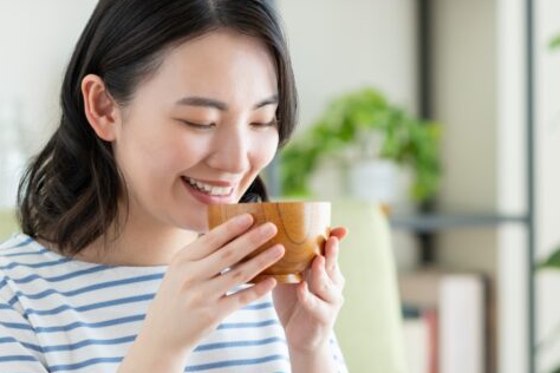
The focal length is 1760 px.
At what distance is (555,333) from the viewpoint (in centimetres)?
390

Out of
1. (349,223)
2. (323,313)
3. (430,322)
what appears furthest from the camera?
(430,322)

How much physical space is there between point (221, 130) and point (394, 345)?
5.21 feet

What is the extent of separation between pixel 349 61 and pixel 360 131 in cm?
29

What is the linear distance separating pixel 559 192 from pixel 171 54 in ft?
8.95

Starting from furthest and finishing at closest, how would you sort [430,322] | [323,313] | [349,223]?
[430,322] → [349,223] → [323,313]

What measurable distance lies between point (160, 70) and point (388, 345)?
1.56m

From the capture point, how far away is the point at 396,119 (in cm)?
380

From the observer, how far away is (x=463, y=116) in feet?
13.4

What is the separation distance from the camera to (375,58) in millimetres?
4112

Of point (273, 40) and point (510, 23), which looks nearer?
point (273, 40)

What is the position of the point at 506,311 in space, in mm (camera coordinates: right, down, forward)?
(514, 283, 3990)

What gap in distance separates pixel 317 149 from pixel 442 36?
0.56 meters

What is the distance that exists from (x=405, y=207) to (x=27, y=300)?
2.50m

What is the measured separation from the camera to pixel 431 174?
388 centimetres

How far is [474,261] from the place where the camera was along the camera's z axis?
160 inches

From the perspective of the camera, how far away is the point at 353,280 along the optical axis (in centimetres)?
312

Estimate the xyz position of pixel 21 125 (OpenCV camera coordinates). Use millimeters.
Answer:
(-516, -121, 3566)

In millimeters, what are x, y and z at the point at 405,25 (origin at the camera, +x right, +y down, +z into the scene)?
(297, -381, 4169)

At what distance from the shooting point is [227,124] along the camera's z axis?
63.8 inches

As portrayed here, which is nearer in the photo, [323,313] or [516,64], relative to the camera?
[323,313]

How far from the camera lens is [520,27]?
4.01 m
